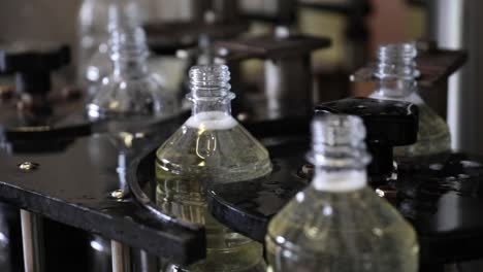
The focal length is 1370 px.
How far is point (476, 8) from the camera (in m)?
1.15
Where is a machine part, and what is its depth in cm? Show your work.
Pixel: (428, 72)
Edges: (351, 75), (462, 65)
Apparent span = √((462 - 351)² + (75 - 65)²) = 111 px
Real span ≈ 7.7 cm
Distance = focal length · real span / apparent span = 1370 · 7.7 / 111 = 95.0 cm
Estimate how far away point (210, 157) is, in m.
0.83
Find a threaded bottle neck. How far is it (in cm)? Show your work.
Pixel: (339, 153)
Edges: (335, 114), (341, 191)
Apparent span = √((341 - 335)² + (191 - 114)²) = 77 px
Real span ≈ 3.8 cm
Distance = focal length · real span / apparent span = 1370 · 3.8 / 77 = 67.6 cm
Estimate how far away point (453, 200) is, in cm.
78.9
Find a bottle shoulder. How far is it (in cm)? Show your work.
Pixel: (214, 149)
Edges: (161, 145), (268, 155)
Apparent span = √((268 - 161)² + (155 - 145)²) = 107 px
Real span ≈ 6.6 cm
Distance = focal length · real span / apparent span = 1370 · 6.6 / 107 = 84.5 cm
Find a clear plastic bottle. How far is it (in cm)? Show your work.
Pixel: (407, 91)
Edges: (385, 45), (435, 153)
Apparent span = √((435 - 385)² + (153 - 45)²) = 119 px
Real span ≈ 7.6 cm
Distance = focal length · real span / apparent span = 1370 · 7.6 / 119 = 87.5 cm
